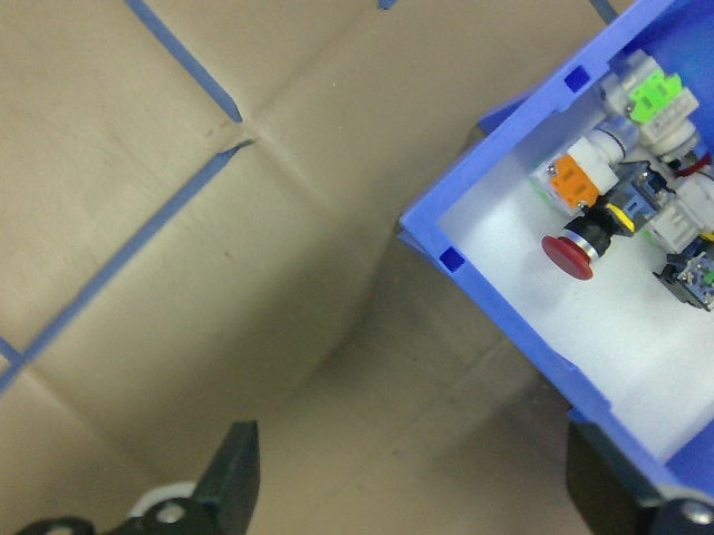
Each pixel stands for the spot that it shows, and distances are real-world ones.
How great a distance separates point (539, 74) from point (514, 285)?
5.92 inches

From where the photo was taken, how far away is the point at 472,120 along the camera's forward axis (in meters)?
0.364

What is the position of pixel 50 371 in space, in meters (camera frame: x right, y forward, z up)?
(-0.227, 0.376, -0.076)

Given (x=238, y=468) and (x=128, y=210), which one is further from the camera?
(x=128, y=210)

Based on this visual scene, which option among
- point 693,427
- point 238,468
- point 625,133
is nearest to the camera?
point 238,468

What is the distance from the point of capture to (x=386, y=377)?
1.271 feet

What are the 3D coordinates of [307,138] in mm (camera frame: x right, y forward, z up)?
(-38, 360, 90)

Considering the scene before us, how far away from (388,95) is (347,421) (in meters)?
0.241

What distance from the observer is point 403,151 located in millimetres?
364

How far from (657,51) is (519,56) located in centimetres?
8.5

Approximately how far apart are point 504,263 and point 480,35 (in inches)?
6.31

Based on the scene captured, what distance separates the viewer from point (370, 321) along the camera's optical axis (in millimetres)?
381

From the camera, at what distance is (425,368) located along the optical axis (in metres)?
0.388

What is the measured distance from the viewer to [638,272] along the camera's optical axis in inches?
14.94

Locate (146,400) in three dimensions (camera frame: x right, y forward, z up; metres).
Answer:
(-0.159, 0.382, -0.098)

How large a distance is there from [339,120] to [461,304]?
0.522ft

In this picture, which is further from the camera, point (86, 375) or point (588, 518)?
point (86, 375)

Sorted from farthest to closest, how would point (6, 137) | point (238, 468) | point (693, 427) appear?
point (693, 427)
point (6, 137)
point (238, 468)

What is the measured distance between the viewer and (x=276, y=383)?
385 millimetres

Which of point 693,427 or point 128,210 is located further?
point 693,427

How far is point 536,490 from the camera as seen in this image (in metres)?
0.405

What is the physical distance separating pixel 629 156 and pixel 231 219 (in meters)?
0.275

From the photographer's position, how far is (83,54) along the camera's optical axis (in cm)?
34.6
